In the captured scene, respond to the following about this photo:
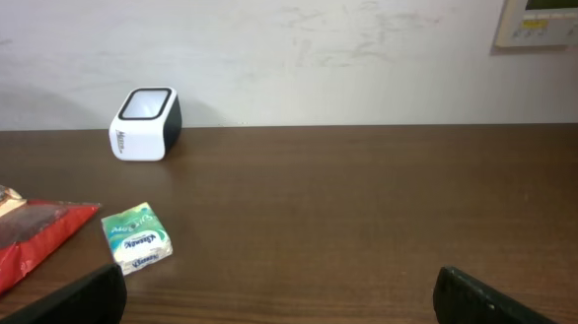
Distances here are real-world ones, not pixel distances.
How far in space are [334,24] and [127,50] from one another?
0.37 m

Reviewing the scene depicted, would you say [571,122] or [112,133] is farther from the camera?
[571,122]

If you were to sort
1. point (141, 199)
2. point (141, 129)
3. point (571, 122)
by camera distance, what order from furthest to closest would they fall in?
point (571, 122)
point (141, 129)
point (141, 199)

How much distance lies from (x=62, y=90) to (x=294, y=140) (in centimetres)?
46.6

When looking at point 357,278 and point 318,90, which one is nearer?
point 357,278

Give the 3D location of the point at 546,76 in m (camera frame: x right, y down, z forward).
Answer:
(0.460, -0.153, 0.583)

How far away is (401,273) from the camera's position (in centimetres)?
30.8

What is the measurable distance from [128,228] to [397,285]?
0.27 m

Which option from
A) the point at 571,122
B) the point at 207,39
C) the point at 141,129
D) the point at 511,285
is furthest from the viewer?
the point at 571,122

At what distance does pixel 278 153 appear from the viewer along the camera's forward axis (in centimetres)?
53.2

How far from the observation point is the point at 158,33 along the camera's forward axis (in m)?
0.56

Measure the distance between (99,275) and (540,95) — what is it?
744 millimetres

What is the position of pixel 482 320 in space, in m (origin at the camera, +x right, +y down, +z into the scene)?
(0.045, 0.037, 0.074)

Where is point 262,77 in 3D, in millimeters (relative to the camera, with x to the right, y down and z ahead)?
(-49, -157, 592)

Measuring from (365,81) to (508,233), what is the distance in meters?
0.34

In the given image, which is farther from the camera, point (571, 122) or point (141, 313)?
point (571, 122)

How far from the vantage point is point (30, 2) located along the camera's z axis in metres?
0.53

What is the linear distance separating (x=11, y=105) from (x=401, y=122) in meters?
0.79

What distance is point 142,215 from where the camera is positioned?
34.5 cm

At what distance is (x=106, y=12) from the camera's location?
0.54m

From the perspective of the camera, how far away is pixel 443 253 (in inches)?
12.99

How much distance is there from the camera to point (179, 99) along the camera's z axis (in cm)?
61.5

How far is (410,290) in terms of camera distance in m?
0.29
